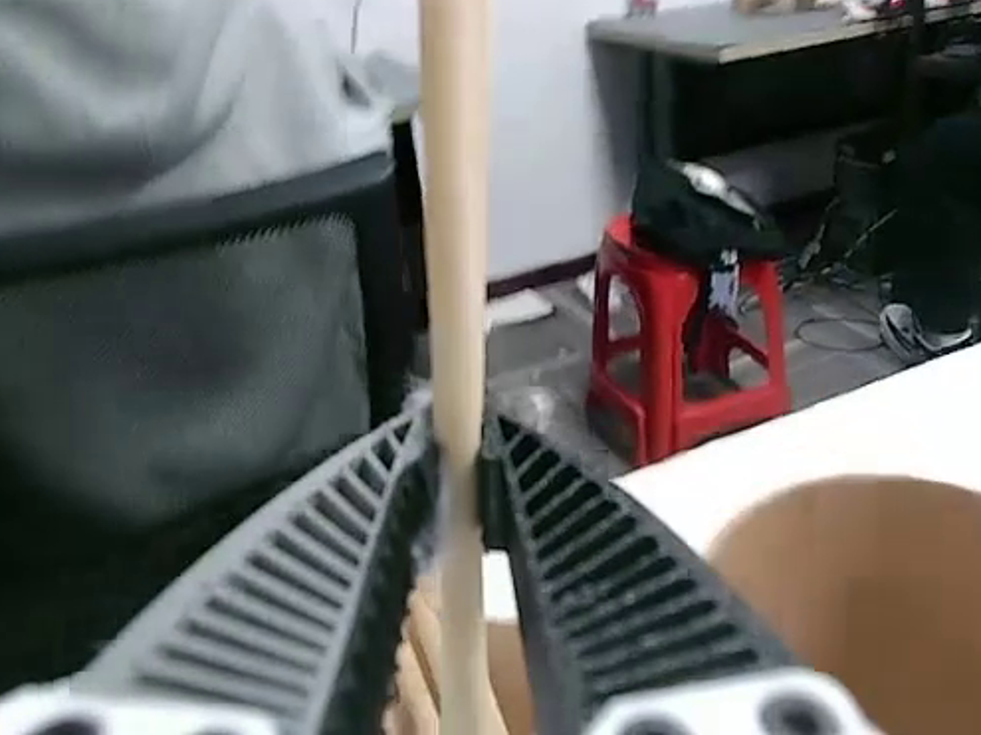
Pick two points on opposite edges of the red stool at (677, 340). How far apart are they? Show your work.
True size ~ 37.1 cm
Edges: (593, 340), (783, 340)
Apparent size = 783 - 593 = 190 px
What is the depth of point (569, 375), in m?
1.94
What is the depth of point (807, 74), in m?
2.17
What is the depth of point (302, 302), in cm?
60.2
